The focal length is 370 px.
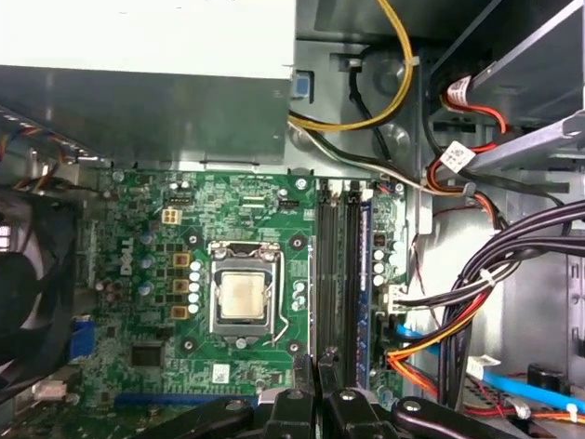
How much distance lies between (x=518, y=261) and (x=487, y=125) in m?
0.122

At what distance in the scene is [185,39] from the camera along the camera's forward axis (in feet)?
0.424

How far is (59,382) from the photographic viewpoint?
0.231 m

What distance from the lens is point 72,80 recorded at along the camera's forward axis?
13.8 centimetres

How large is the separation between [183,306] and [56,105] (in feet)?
0.483

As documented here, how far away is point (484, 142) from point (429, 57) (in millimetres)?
79

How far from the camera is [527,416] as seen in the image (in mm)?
208

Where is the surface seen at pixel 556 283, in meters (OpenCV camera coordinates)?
(0.216, 0.052, 0.298)

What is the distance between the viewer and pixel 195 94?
0.486 ft

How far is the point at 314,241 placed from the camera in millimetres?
267

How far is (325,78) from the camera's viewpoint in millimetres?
288

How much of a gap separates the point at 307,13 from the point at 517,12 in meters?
0.131

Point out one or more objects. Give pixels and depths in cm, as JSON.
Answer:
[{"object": "square silver processor socket", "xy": [243, 299], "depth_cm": 25.8}, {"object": "large green motherboard", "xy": [180, 211], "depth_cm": 26.6}]

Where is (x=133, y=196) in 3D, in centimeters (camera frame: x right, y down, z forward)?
(-11.5, -1.6, 26.5)

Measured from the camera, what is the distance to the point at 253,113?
0.549 feet

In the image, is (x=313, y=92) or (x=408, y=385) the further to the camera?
(x=313, y=92)

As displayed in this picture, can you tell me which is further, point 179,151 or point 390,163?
point 390,163

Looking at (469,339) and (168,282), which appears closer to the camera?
(469,339)
